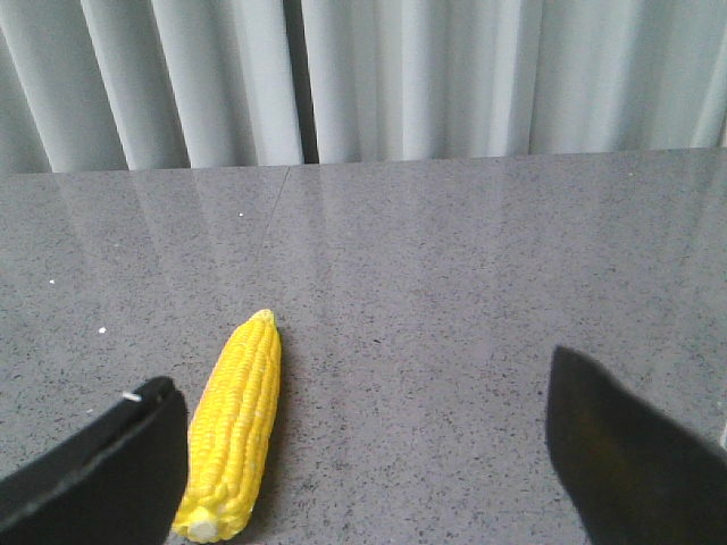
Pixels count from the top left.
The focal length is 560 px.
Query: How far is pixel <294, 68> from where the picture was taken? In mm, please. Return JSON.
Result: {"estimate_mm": 715}
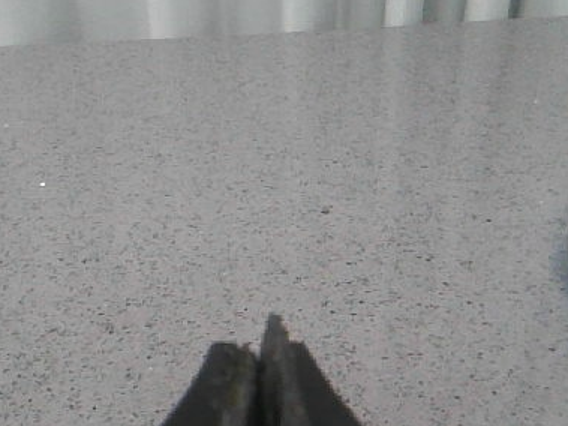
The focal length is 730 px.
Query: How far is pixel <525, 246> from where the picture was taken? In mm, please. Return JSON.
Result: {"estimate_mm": 423}
